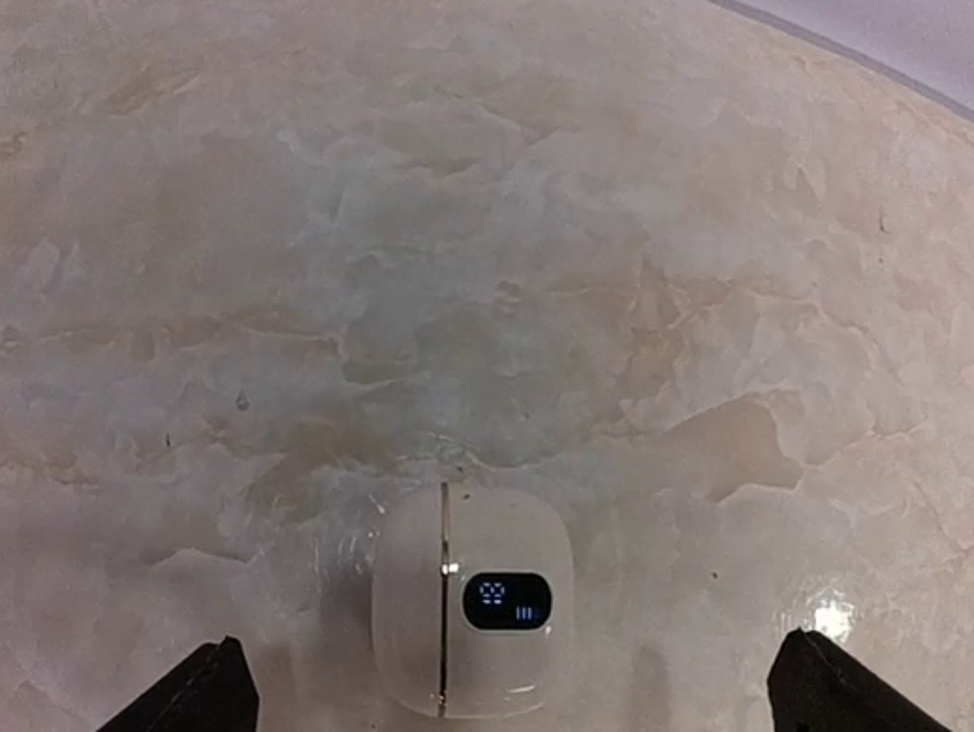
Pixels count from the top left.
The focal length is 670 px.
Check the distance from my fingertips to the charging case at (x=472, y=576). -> About 4.1 cm straight-line.
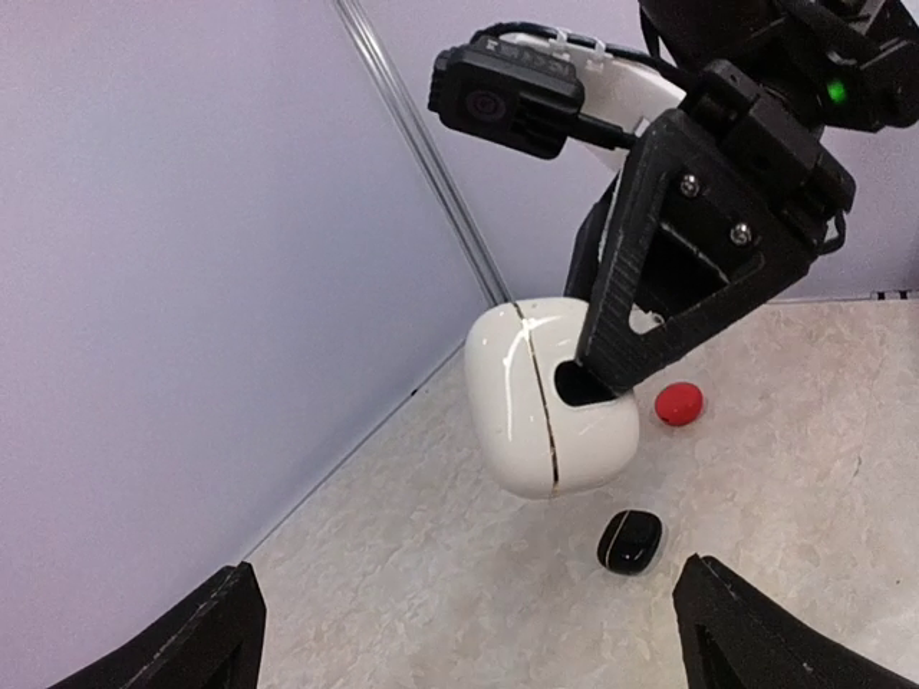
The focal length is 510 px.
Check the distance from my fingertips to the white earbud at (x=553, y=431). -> About 4.6 cm straight-line.
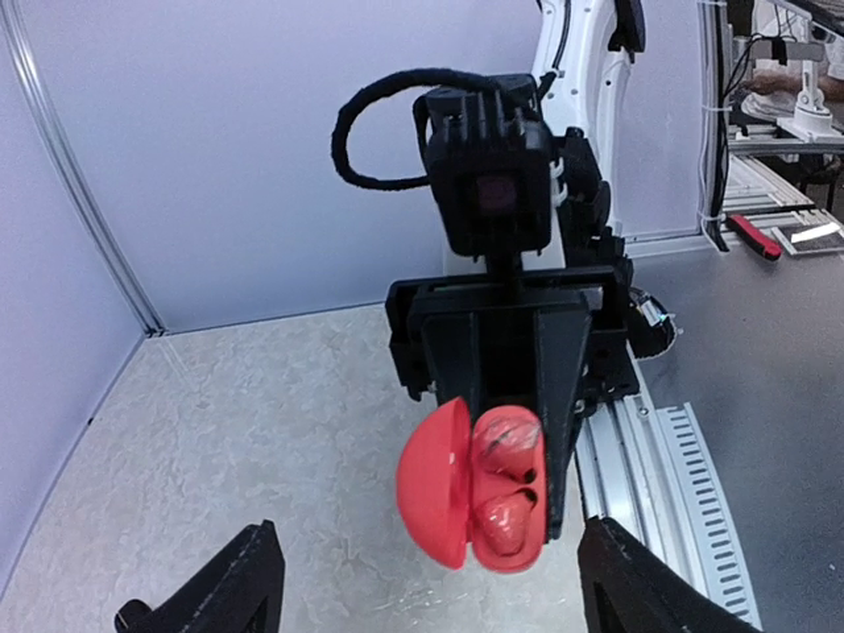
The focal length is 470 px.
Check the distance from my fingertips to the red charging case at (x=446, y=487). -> About 1.6 cm straight-line.
